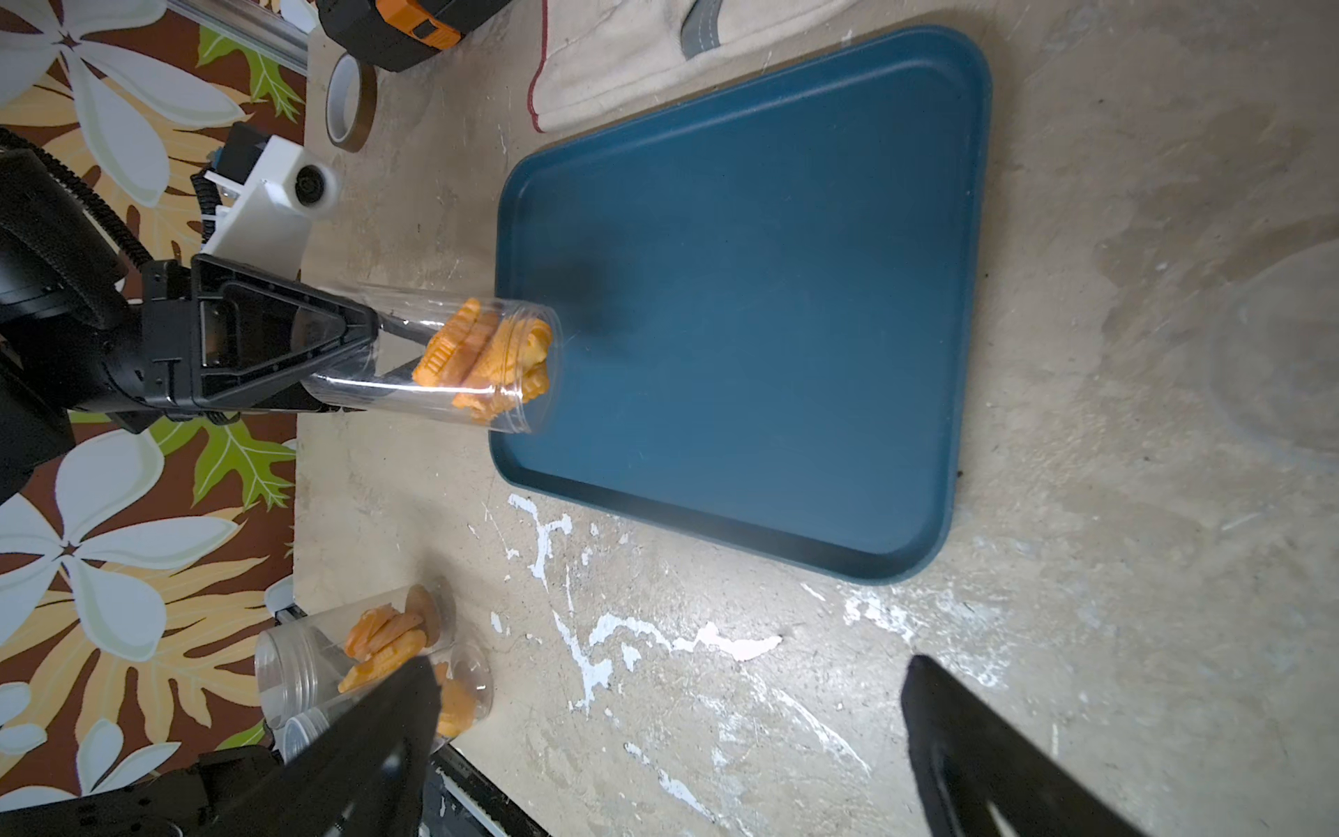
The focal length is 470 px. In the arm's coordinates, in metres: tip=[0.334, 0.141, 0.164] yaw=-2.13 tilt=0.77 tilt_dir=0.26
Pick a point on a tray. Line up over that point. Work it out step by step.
Tray: at (759, 326)
Spot straight below the gripper: (856, 546)
Offset right in the image ≈ -0.046 m
Offset up in the image ≈ 0.100 m
Image right, in the arm's axes = (cos(yaw), sin(yaw)) = (cos(-2.13), sin(-2.13)) = (-0.531, -0.848)
Image up, in the arm's axes = (-sin(yaw), cos(yaw)) = (0.848, -0.531)
Move = offset right * image right + offset up * image up = -0.046 * (-0.531, -0.848) + 0.100 * (0.848, -0.531) = (0.109, -0.014) m
New position = tip + move = (0.334, 0.141) + (0.109, -0.014) = (0.443, 0.127) m
Length of the move = sqrt(0.109^2 + (-0.014)^2) = 0.110 m
Lined up before the move (within 0.02 m)? 0.110 >= 0.02, so no
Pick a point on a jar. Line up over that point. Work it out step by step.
Jar: at (406, 363)
Spot straight below the gripper: (856, 546)
Offset right in the image ≈ -0.181 m
Offset up in the image ≈ 0.078 m
Image right, in the arm's axes = (cos(yaw), sin(yaw)) = (cos(-2.13), sin(-2.13)) = (-0.531, -0.848)
Image up, in the arm's axes = (-sin(yaw), cos(yaw)) = (0.848, -0.531)
Move = offset right * image right + offset up * image up = -0.181 * (-0.531, -0.848) + 0.078 * (0.848, -0.531) = (0.162, 0.112) m
New position = tip + move = (0.334, 0.141) + (0.162, 0.112) = (0.496, 0.253) m
Length of the move = sqrt(0.162^2 + 0.112^2) = 0.197 m
Lined up before the move (within 0.02 m)? 0.197 >= 0.02, so no
